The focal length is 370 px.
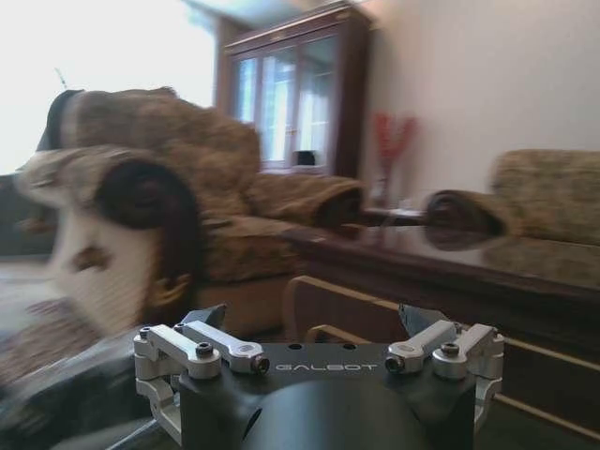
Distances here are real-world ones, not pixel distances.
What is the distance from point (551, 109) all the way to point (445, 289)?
2.263 metres

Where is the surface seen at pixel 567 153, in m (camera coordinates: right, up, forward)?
(1.470, 0.401, 1.961)

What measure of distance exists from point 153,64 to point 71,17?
27.93 inches

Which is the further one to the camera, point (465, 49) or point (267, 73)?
point (267, 73)

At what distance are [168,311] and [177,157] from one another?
763mm

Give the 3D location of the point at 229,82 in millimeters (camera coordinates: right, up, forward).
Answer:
(-686, 1510, 3791)

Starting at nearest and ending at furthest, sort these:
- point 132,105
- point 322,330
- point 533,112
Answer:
point 322,330
point 132,105
point 533,112

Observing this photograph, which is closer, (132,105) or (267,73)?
(132,105)

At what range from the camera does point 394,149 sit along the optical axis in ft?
9.213

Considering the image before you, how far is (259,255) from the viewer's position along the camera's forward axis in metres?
1.254

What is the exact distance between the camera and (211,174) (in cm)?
166.4

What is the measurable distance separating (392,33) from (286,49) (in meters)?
0.900

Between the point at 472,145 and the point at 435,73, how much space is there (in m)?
0.635

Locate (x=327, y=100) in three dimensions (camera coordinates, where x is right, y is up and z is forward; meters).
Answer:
(0.258, 1.016, 2.935)

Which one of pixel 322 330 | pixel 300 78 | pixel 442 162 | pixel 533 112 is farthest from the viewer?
pixel 300 78

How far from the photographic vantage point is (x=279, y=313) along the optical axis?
1460 mm

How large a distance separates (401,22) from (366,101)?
2.154 ft

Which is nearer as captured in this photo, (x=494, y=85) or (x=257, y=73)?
(x=494, y=85)

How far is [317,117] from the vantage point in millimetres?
3042

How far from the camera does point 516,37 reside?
2.352 metres

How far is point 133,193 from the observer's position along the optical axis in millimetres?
978

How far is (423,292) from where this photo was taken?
618mm

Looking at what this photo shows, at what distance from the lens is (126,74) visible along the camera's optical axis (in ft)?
10.873
